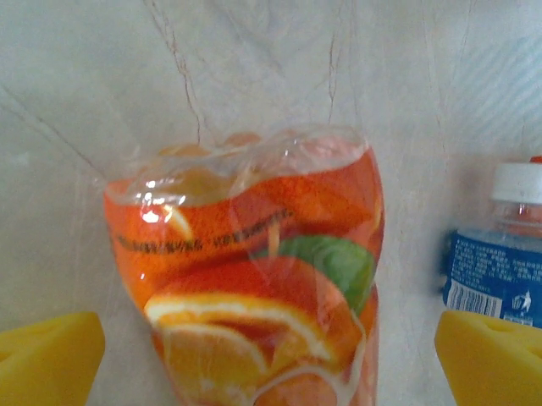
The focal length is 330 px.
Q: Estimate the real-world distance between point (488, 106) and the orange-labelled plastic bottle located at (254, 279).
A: 219 mm
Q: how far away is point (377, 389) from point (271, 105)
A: 171 mm
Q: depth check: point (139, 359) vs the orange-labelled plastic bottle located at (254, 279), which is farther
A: point (139, 359)
